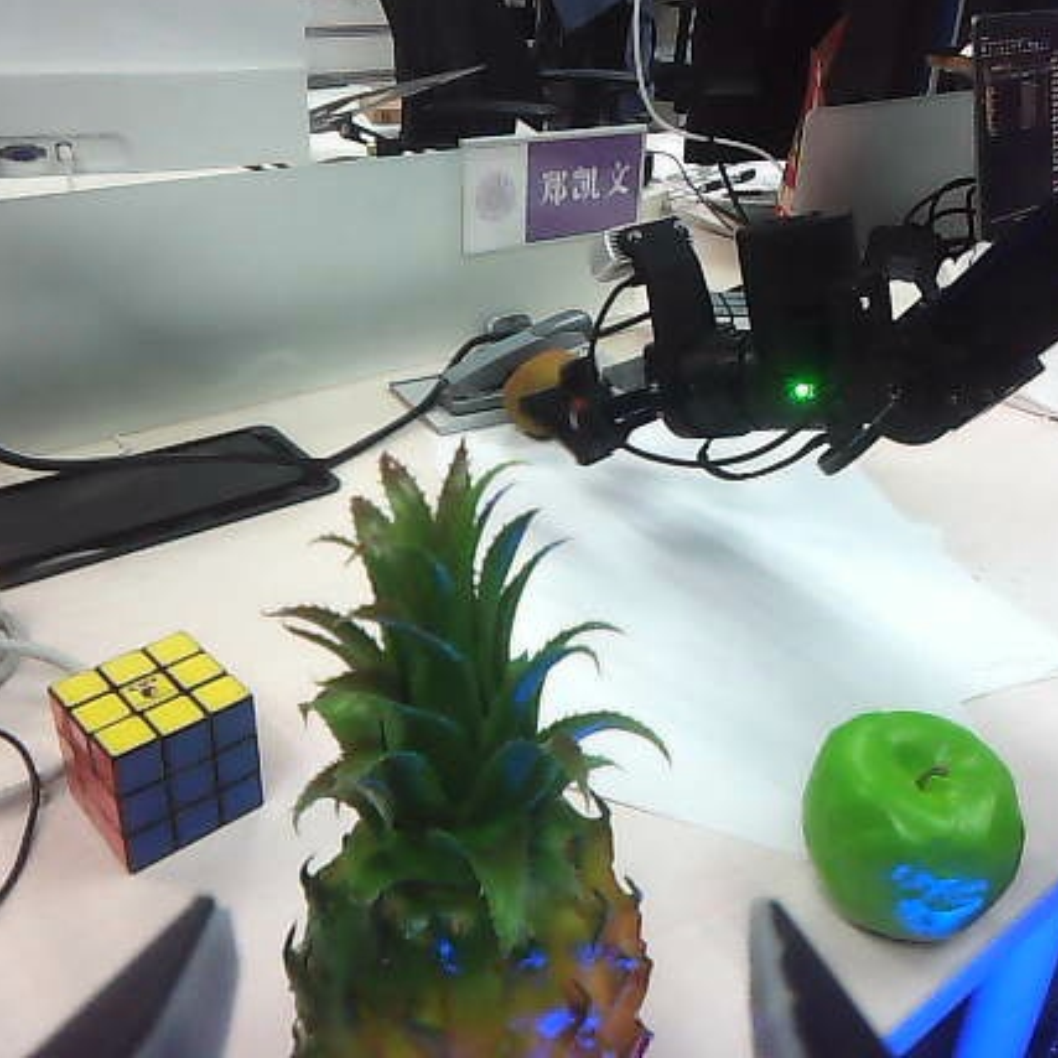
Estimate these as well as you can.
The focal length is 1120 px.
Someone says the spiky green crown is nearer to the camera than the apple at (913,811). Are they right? yes
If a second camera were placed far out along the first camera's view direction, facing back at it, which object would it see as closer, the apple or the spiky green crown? the apple
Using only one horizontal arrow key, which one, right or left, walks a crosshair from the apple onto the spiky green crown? left
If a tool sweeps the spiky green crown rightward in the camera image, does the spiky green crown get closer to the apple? yes
